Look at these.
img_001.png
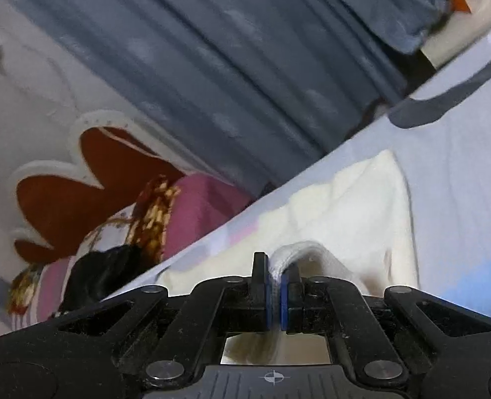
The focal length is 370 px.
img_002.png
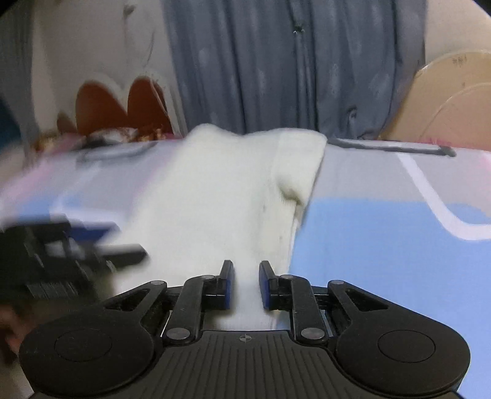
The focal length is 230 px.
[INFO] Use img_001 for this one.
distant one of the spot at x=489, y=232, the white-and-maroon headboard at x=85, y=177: white-and-maroon headboard at x=85, y=177
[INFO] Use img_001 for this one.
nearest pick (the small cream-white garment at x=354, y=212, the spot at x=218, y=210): small cream-white garment at x=354, y=212
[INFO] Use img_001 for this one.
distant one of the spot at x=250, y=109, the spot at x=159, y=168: spot at x=159, y=168
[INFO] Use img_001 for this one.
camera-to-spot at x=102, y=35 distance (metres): 1.0
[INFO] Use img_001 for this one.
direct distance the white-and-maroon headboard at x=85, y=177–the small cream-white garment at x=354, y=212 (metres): 1.5
